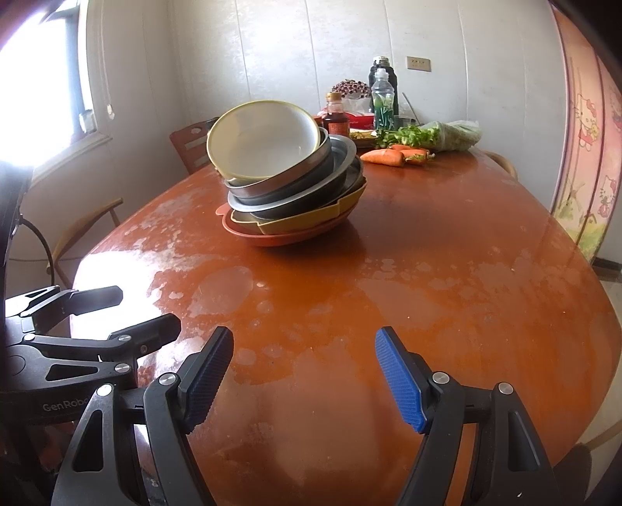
> Judging by depth only, is the salmon plate @ 287,235 nearer to the viewer than pixel 186,180? Answer yes or no.
Yes.
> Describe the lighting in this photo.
Bright daylight comes in from the left, overexposing the window and leaving glare on the glossy surface below.
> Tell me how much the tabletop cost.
I can't tell its price from a photo.
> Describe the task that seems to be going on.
Robot grippers seem to be set up to handle the stacked bowls and pans, perhaps to unstack or sort them.
